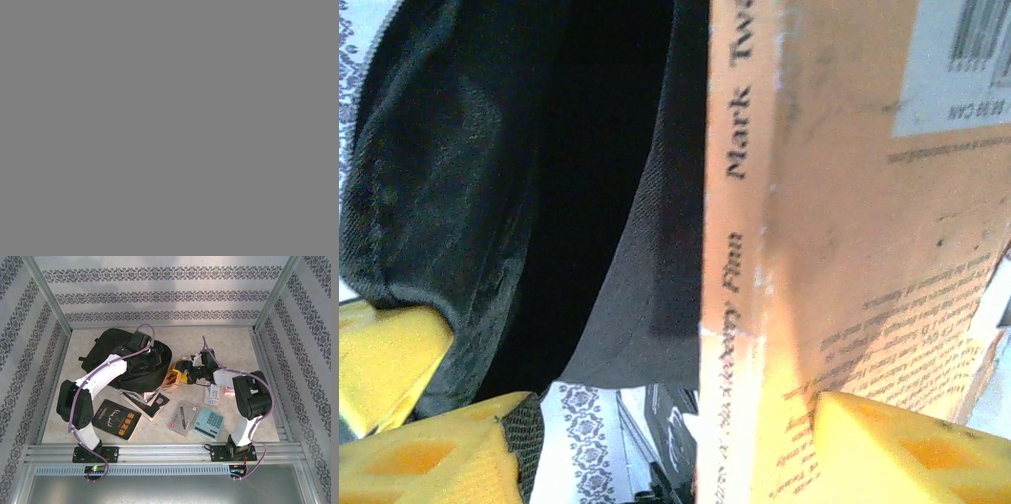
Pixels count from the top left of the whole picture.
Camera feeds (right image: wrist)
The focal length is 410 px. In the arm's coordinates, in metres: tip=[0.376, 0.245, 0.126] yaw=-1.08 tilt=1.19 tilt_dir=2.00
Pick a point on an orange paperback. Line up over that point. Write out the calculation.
Orange paperback: pixel (832, 210)
Where the gripper would land: (1001, 314)
Offset right in the image: about 0.013 m (measured in the arm's xy plane; from this camera angle, the point appears left of the landing spot)
Offset up in the image: about 0.048 m
Image right, in the arm's axes = (cos(yaw), sin(yaw)) = (cos(-1.08), sin(-1.08)) = (0.471, -0.882)
Image up, in the arm's axes = (-sin(yaw), cos(yaw)) = (0.882, 0.471)
Move = offset right * image right + offset up * image up = 0.013 * (0.471, -0.882) + 0.048 * (0.882, 0.471) = (0.048, 0.011) m
New position = tip + move = (0.376, 0.245) + (0.048, 0.011) = (0.424, 0.256) m
Length of the move = sqrt(0.048^2 + 0.011^2) = 0.049 m
Already lined up (within 0.02 m)? 0.049 >= 0.02, so no
